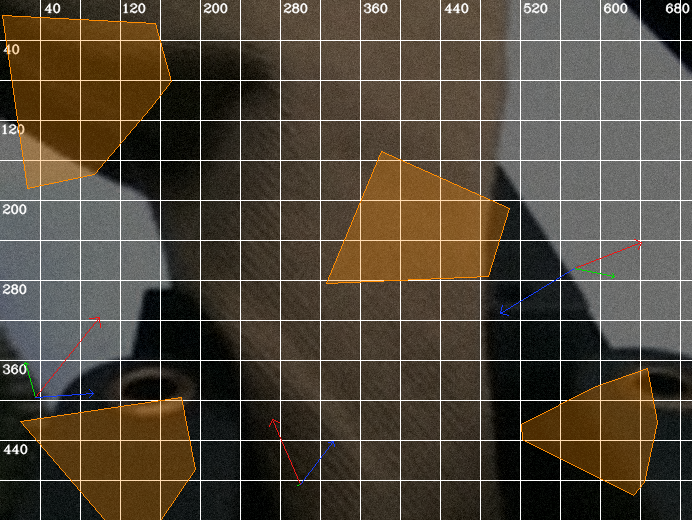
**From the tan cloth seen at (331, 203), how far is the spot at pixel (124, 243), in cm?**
around 35.6 centimeters

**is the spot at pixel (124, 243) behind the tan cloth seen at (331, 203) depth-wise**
yep

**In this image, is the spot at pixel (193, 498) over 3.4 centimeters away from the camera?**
yep

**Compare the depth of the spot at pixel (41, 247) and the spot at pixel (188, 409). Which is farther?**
the spot at pixel (41, 247)

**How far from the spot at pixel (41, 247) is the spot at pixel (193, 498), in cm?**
around 36.0 centimeters

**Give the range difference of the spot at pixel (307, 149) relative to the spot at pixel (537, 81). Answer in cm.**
around -54.7 centimeters

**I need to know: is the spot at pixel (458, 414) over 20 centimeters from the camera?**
nope

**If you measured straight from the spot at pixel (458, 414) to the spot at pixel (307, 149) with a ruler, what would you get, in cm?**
around 2.4 centimeters

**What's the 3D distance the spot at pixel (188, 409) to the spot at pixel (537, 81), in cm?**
around 57.8 centimeters

